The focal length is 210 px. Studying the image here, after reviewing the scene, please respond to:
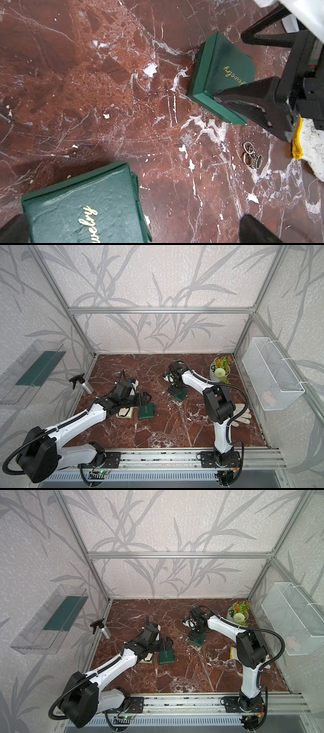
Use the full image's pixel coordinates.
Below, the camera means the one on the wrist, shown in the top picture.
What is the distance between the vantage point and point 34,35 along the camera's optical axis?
0.568ft

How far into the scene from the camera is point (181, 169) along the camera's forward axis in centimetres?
26.5

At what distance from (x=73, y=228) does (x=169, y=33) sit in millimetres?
230

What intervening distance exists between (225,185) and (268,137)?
0.132 metres

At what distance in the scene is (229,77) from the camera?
0.273m

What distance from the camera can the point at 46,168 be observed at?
17.3 centimetres

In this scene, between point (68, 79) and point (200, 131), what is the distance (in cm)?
17.9

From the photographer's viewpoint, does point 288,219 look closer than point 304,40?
No

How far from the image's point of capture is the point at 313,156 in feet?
1.472

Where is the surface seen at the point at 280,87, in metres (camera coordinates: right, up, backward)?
(0.092, 0.026, -0.176)

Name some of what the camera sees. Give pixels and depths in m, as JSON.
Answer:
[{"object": "yellow cuff", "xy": [297, 146], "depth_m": 0.419}]

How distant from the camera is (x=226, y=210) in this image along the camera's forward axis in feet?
1.003

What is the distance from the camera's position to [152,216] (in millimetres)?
234

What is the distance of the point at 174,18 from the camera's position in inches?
10.94

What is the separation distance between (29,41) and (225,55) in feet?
0.735

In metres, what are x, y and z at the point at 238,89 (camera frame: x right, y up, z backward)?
(0.073, 0.030, -0.212)

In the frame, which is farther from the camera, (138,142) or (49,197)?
(138,142)

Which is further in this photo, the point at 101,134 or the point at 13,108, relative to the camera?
the point at 101,134
